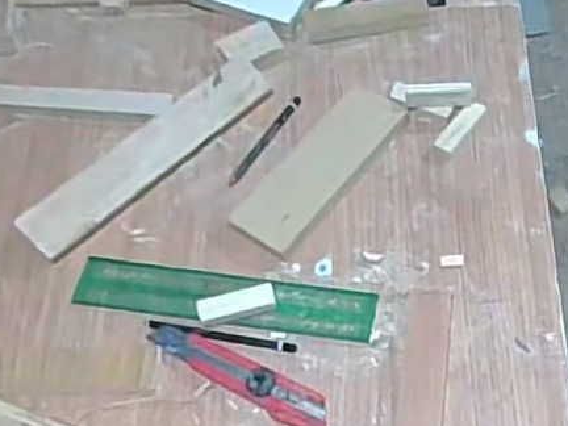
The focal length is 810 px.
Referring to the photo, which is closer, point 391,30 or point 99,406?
point 99,406

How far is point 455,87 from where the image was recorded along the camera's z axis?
773 millimetres

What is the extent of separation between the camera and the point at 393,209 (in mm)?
728

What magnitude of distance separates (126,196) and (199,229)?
0.069 metres

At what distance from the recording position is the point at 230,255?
28.52 inches

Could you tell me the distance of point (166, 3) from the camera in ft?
2.972

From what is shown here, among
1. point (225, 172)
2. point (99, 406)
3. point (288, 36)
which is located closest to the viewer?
point (99, 406)

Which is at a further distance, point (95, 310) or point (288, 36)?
point (288, 36)

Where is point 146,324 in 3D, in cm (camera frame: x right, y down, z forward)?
(-10.9, 9.2, 69.6)

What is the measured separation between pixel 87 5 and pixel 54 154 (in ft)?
0.632

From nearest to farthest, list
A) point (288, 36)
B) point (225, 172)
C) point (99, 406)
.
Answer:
point (99, 406), point (225, 172), point (288, 36)

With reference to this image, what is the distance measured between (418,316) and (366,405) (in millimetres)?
85

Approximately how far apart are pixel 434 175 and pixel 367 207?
0.071 m

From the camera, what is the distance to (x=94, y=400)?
0.676 meters

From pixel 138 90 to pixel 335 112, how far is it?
0.196 meters

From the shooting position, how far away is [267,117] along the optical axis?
0.805 m

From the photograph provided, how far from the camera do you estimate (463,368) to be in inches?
25.02

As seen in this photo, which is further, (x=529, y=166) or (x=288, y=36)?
(x=288, y=36)

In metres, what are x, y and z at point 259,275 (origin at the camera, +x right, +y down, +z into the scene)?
(-0.019, 0.054, 0.709)

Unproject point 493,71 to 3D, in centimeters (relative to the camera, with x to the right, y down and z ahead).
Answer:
(21.0, -14.3, 80.3)

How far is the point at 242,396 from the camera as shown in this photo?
649 mm

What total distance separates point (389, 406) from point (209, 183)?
10.73 inches

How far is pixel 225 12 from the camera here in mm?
885
